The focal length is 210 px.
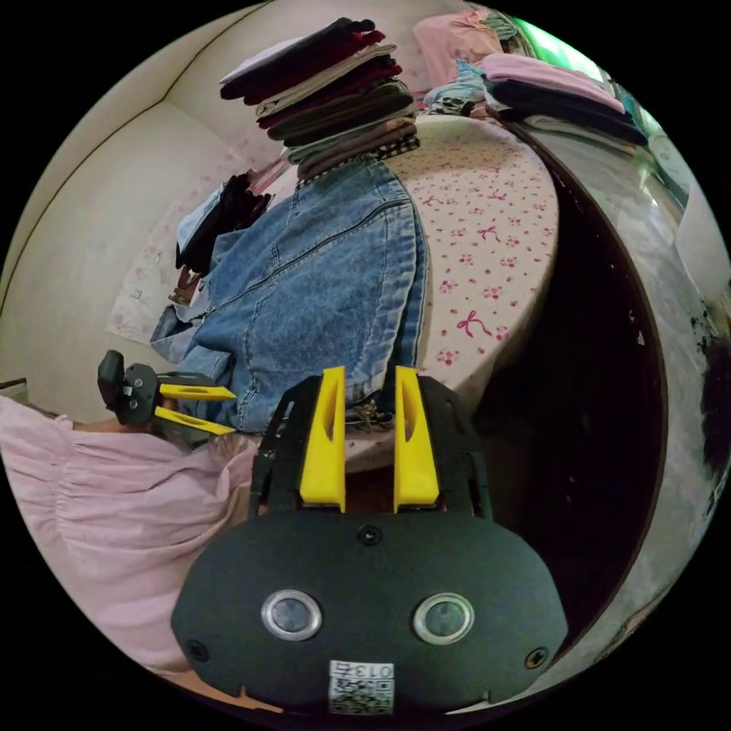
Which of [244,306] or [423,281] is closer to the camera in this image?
[423,281]

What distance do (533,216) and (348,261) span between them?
0.267 m

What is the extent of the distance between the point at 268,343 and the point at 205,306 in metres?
0.454

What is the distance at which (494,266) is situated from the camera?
0.199 metres

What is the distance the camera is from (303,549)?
0.136 feet

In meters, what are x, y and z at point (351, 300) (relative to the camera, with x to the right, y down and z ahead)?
(-0.021, -0.090, 0.259)

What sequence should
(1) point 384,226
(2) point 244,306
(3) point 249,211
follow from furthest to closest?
1. (3) point 249,211
2. (2) point 244,306
3. (1) point 384,226

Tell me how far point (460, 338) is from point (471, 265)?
0.306ft

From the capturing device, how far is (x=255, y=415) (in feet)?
0.939

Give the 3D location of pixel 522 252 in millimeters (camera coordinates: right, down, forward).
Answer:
(177, -137, 185)

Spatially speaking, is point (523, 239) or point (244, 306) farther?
point (244, 306)

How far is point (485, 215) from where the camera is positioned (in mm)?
217

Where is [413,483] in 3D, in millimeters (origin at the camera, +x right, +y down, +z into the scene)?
(14, 36, 63)

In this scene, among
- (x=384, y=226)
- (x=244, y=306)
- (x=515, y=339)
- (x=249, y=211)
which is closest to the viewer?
(x=515, y=339)

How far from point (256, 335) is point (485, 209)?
1.311ft

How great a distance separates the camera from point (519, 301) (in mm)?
179

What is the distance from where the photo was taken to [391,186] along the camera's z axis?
295 mm

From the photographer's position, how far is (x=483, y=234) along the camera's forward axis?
0.700 feet

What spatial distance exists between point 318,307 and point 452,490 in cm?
27.5

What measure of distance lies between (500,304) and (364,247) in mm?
198

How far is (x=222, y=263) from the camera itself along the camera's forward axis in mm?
501

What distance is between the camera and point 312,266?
32.5 centimetres

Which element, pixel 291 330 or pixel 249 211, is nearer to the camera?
pixel 291 330
